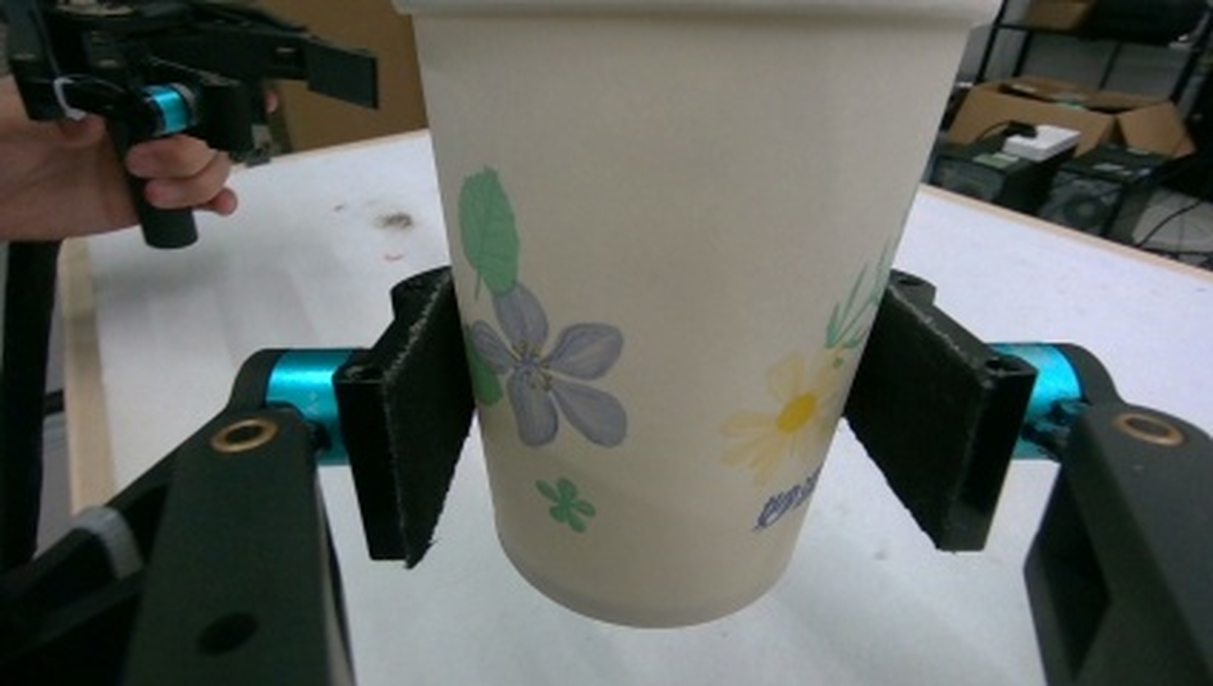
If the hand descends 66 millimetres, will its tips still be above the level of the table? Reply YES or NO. YES
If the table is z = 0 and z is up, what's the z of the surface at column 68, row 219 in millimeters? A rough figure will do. 48 millimetres
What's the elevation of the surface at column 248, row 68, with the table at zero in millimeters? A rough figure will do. 111 millimetres
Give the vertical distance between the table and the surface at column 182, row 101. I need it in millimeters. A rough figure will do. 115 millimetres
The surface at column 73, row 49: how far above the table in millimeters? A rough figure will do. 125 millimetres
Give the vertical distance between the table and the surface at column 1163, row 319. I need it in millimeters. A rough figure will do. 0 millimetres
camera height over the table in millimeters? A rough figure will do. 167 millimetres
